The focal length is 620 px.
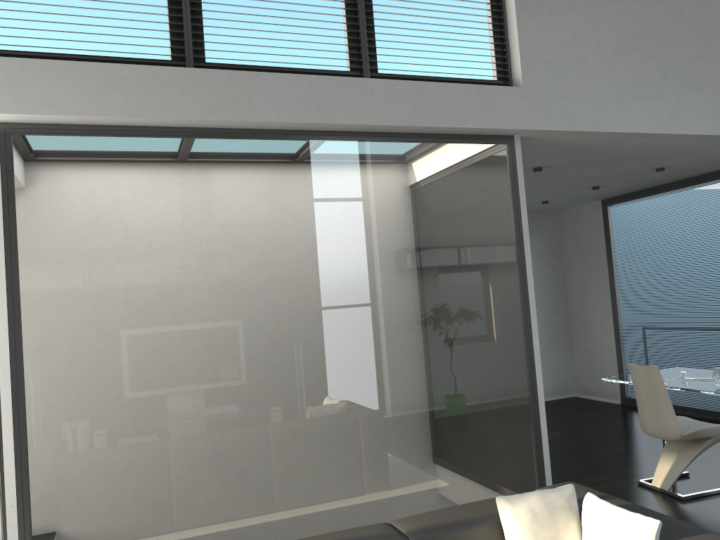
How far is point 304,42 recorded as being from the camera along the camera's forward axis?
3.98 m

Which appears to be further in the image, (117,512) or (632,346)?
(632,346)

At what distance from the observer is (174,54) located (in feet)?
12.1

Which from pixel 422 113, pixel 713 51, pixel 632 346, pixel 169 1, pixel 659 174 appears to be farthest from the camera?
pixel 632 346

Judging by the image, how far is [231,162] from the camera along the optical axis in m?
3.75

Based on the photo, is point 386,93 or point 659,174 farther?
point 659,174

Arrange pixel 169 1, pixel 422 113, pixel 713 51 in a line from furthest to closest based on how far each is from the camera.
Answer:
pixel 713 51
pixel 422 113
pixel 169 1

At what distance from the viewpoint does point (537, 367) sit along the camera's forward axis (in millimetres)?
4395

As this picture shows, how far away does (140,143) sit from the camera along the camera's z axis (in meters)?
3.57

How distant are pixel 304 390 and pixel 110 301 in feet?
4.05

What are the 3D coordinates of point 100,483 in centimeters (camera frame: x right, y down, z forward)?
(-140, 115, 337)

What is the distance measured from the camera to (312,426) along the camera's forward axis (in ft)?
12.5

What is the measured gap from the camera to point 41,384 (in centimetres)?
331

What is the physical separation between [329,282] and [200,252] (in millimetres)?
809

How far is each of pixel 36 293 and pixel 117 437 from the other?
89 centimetres

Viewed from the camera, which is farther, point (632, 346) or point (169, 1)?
point (632, 346)

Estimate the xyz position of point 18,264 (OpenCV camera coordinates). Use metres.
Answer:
(-1.81, -0.03, 3.31)

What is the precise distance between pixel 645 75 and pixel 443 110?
5.92 ft

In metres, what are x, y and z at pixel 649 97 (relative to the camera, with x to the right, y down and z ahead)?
(2.21, -1.32, 4.75)

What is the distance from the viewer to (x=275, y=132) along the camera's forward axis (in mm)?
3855

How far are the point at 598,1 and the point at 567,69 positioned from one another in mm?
644

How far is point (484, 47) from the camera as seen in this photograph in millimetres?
4461

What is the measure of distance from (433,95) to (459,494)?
8.63 ft
